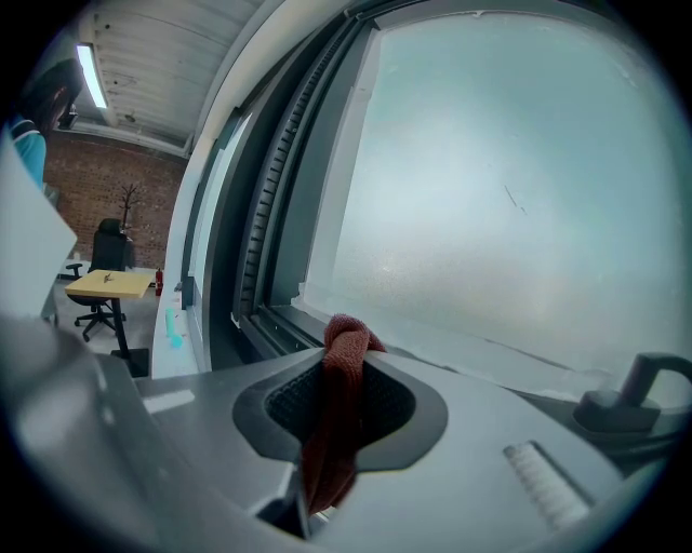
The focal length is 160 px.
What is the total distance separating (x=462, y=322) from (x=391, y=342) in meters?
0.069

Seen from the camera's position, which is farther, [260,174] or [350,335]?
[260,174]

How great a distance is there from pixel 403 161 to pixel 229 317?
0.296m

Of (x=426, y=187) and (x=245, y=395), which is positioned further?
(x=426, y=187)

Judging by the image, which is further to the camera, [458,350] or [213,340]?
[213,340]

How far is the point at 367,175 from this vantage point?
0.187 metres

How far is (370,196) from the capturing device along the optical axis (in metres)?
0.183

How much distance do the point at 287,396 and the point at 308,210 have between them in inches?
8.24

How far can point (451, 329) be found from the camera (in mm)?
122

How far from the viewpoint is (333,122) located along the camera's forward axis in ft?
0.670

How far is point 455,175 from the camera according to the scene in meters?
0.127

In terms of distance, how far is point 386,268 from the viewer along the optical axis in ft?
0.542

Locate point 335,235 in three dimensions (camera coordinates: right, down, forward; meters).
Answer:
(-0.013, -0.046, 0.209)

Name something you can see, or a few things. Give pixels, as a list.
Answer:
- black chair (104, 247)
- brick wall (124, 200)
- ceiling strip light (90, 70)

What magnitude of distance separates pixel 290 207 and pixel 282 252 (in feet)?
0.185

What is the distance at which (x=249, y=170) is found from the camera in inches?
6.91

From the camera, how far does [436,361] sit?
0.413 ft

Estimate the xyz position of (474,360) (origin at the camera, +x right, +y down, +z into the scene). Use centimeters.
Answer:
(10.8, 7.5, 10.7)
